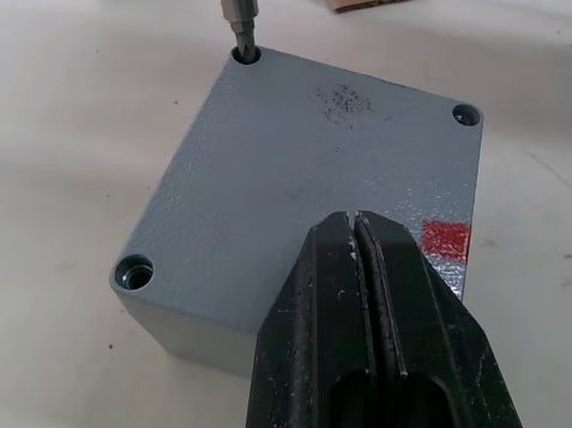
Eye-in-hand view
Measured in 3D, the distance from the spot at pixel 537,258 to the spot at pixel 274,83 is 11.1 cm.
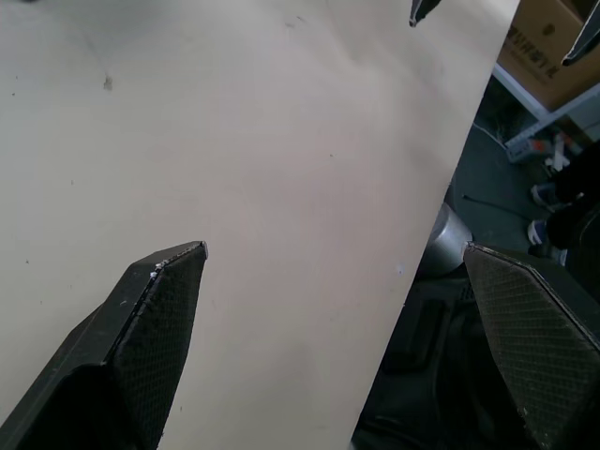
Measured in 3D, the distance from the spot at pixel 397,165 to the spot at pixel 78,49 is 15.7 cm.
